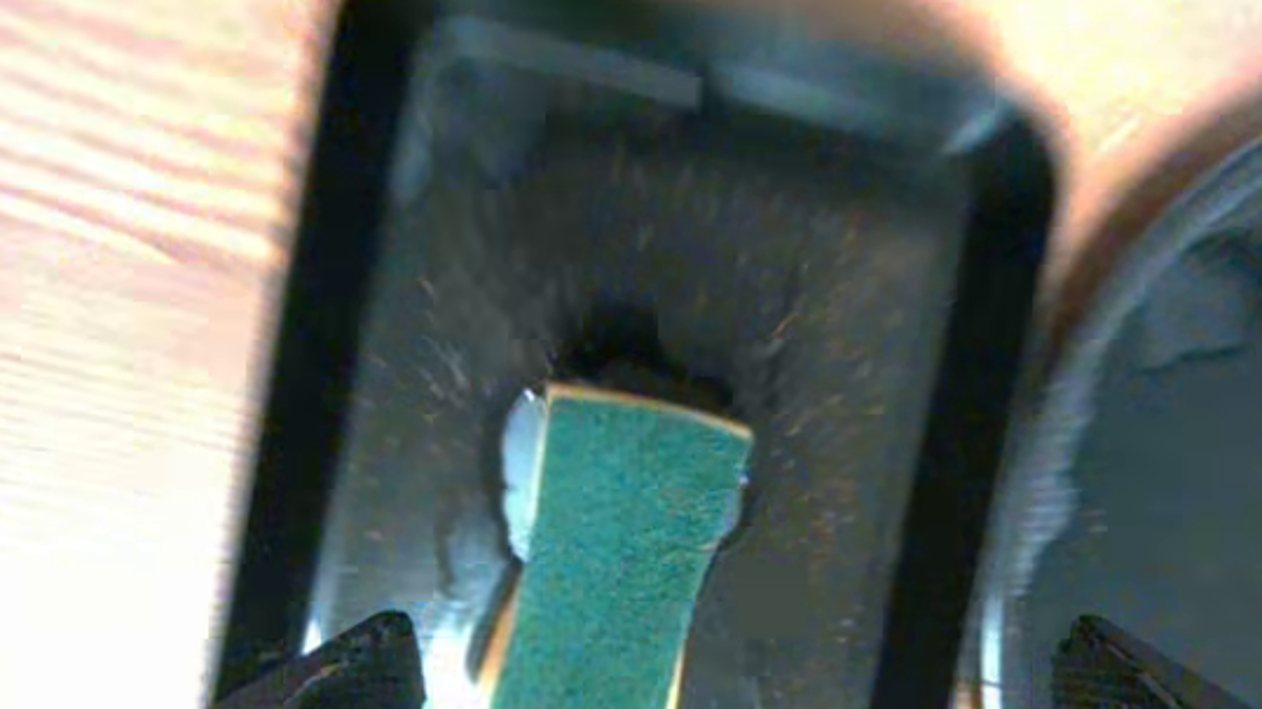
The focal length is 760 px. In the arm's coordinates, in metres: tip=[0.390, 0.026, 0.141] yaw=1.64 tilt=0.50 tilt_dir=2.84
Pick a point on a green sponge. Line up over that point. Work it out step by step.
Green sponge: pixel (616, 560)
Where the gripper would land: (655, 516)
Error right in the image ≈ -0.010 m
Error up in the image ≈ -0.012 m
Image right, in the arm's axes = (cos(yaw), sin(yaw)) = (cos(1.64), sin(1.64)) = (-0.069, 0.998)
Image up, in the arm's axes = (-sin(yaw), cos(yaw)) = (-0.998, -0.069)
Move = error right × image right + error up × image up = -0.010 × (-0.069, 0.998) + (-0.012) × (-0.998, -0.069) = (0.013, -0.009) m
New position = tip + move = (0.390, 0.026) + (0.013, -0.009) = (0.403, 0.017) m
Distance to move = √(0.013² + (-0.009)²) = 0.016 m
Already lined up (within 0.02 m)? 0.016 < 0.02, so yes
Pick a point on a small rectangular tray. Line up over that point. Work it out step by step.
Small rectangular tray: pixel (312, 387)
Where the gripper would land: (655, 516)
Error right in the image ≈ -0.088 m
Error up in the image ≈ 0.033 m
Image right, in the arm's axes = (cos(yaw), sin(yaw)) = (cos(1.64), sin(1.64)) = (-0.069, 0.998)
Image up, in the arm's axes = (-sin(yaw), cos(yaw)) = (-0.998, -0.069)
Move = error right × image right + error up × image up = -0.088 × (-0.069, 0.998) + 0.033 × (-0.998, -0.069) = (-0.027, -0.090) m
New position = tip + move = (0.390, 0.026) + (-0.027, -0.090) = (0.363, -0.064) m
Distance to move = √((-0.027)² + (-0.090)²) = 0.094 m
Already lined up (within 0.02 m)? 0.094 ≥ 0.02, so no
